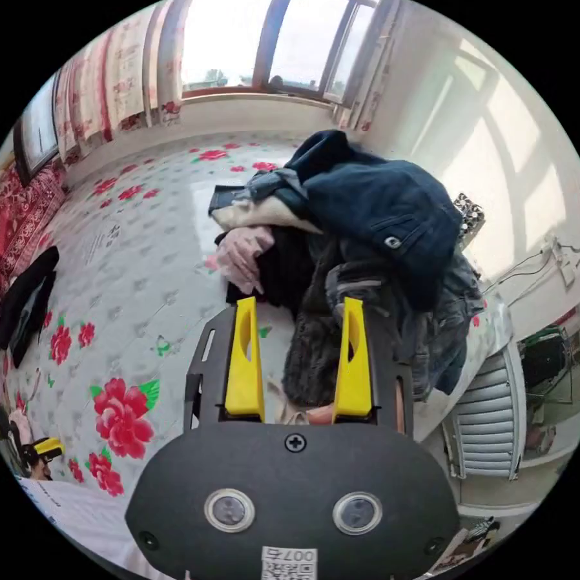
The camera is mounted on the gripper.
Of pixel <174, 234> and the dark fuzzy garment at <314, 355>, which has the smaller depth?
The dark fuzzy garment at <314, 355> is nearer the lens.
What's the depth to pixel <272, 290>? No need to be exact.
Around 17 inches.
Judging by depth only, is pixel <403, 301> nearer to the viewer than pixel <197, 320>?
yes
